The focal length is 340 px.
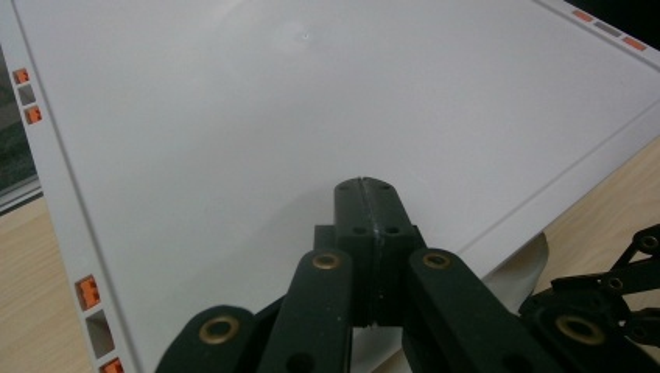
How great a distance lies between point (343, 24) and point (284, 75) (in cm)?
4.6

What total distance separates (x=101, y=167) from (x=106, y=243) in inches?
1.28

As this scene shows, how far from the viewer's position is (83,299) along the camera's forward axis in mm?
100

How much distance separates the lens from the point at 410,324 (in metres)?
0.073

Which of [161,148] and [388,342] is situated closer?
[388,342]

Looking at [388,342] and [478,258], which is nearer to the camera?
[388,342]

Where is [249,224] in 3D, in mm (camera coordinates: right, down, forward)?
(-28, 13, 116)

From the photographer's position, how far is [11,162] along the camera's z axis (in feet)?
3.538

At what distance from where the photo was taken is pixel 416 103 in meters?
0.143

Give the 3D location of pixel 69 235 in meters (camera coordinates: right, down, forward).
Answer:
(-0.086, 0.016, 0.110)

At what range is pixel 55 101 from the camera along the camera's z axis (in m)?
0.142

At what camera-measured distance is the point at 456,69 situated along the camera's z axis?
15.3 centimetres

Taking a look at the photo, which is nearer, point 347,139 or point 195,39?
point 347,139

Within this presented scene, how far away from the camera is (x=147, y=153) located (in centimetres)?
13.1

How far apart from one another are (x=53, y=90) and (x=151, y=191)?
0.074m

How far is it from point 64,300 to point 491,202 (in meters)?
0.311

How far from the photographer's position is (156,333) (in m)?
0.098

